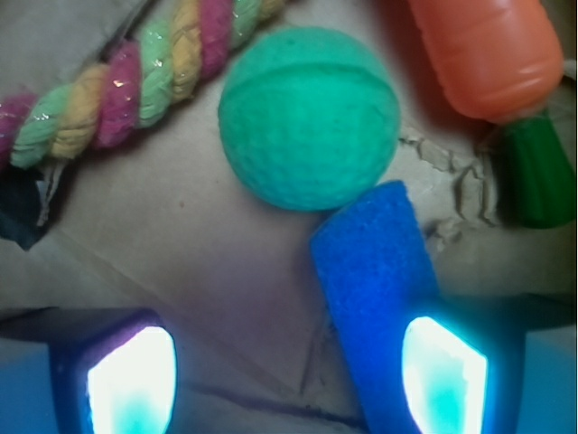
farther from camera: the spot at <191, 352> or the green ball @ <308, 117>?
spot at <191, 352>
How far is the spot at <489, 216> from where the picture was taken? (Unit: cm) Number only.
8.4
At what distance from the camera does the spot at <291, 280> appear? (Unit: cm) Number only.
9.1
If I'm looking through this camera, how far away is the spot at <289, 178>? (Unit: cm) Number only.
6.2
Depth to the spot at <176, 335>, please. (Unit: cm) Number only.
9.4
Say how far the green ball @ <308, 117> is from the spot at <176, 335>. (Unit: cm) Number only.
7.7
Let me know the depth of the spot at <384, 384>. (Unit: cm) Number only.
7.5
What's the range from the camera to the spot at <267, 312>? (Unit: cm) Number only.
9.3
